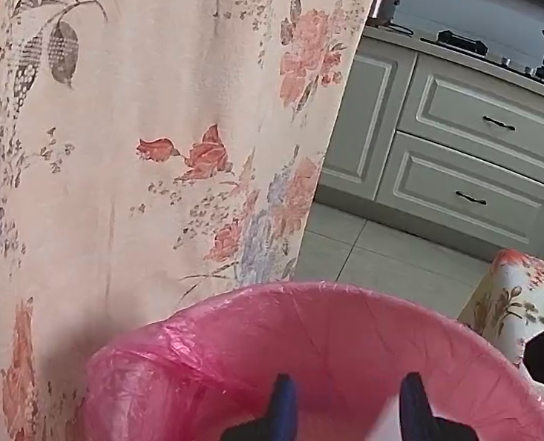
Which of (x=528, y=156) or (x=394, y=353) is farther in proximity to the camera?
(x=528, y=156)

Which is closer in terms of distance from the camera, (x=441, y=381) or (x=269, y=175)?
(x=441, y=381)

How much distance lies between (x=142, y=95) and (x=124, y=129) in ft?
0.074

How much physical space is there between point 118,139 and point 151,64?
0.048 meters

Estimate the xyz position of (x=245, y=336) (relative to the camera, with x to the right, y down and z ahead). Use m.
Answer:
(-0.018, 0.074, 0.289)

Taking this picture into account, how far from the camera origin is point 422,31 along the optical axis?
190.7 cm

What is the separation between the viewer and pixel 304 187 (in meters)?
0.653

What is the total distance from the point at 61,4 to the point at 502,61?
175.6 centimetres

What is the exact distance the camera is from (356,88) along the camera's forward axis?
68.00 inches

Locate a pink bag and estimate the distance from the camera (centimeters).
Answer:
[144,382], 21.0 centimeters

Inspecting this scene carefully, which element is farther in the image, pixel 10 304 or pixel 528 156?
pixel 528 156

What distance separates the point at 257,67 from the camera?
33.5 centimetres

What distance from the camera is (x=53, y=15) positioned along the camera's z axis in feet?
0.569

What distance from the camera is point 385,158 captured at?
1.790m

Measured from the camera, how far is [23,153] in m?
0.185

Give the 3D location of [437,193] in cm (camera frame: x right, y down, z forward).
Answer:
(65.8, -12.0, 175.6)

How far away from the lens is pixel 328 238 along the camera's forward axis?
1744 mm

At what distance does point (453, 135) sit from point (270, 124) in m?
1.397
